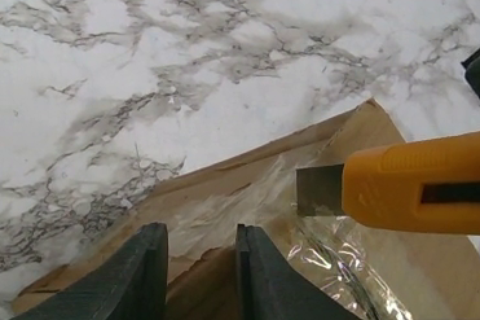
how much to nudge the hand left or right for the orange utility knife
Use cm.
6.0 right

